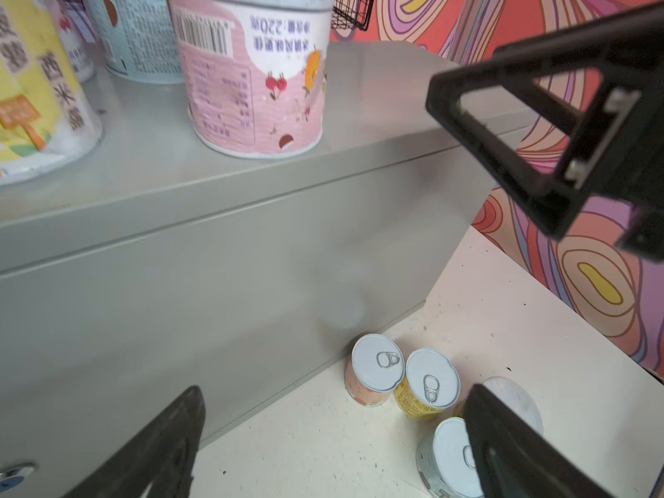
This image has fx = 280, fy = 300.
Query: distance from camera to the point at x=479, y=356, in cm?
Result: 47.7 cm
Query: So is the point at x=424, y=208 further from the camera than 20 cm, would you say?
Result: yes
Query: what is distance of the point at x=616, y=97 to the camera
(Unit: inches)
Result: 3.2 in
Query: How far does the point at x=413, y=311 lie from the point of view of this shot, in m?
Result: 0.513 m
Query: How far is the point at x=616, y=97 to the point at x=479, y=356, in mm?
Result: 482 mm
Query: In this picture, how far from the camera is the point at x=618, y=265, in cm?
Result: 53.5 cm
